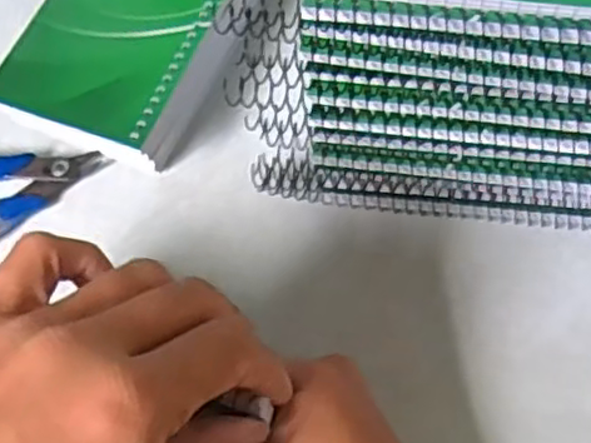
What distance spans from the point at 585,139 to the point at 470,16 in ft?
0.253

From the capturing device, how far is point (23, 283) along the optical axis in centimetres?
23.7

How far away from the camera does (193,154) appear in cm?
39.1

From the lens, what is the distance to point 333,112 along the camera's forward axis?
319 millimetres

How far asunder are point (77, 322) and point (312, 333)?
0.486 feet

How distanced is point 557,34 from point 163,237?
203mm

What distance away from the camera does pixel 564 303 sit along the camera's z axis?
1.104 feet

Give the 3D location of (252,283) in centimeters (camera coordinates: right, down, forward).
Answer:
(-1.8, 2.8, 35.9)

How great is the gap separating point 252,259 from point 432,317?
8.7 cm

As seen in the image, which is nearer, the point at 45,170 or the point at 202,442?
the point at 202,442

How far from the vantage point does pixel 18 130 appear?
40.5cm

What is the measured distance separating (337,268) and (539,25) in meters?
0.148

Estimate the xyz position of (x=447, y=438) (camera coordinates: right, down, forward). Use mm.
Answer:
(65, 91, 322)

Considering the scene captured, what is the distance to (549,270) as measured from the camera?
1.126ft

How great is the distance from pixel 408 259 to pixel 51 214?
16.9cm

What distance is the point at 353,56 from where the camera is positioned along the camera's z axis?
0.291 m

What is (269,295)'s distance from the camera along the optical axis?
356mm

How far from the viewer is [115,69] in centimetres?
37.3

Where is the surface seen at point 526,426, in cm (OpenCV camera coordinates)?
(9.7, 8.6, 31.8)
